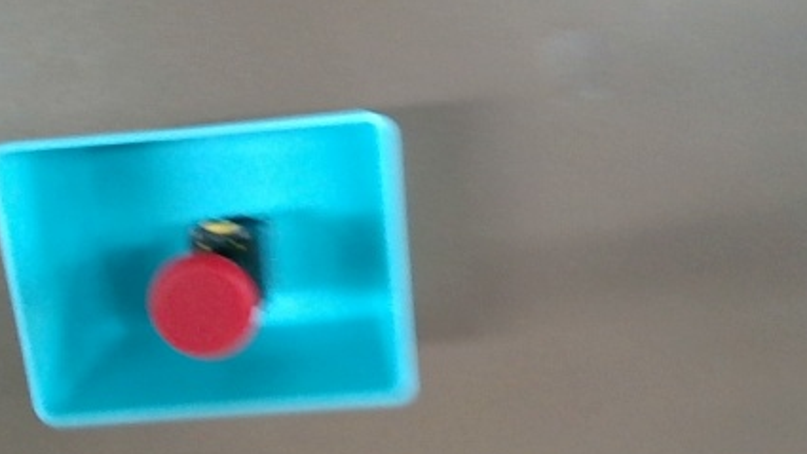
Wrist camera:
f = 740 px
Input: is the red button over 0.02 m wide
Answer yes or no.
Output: yes
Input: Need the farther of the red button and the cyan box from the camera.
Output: cyan box
